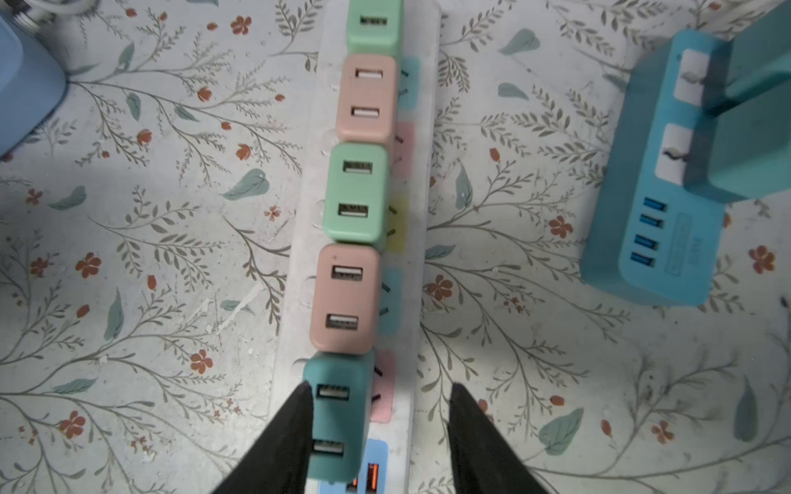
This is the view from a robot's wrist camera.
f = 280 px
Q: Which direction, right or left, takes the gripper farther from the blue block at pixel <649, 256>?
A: Left
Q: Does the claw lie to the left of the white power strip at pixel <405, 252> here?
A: Yep
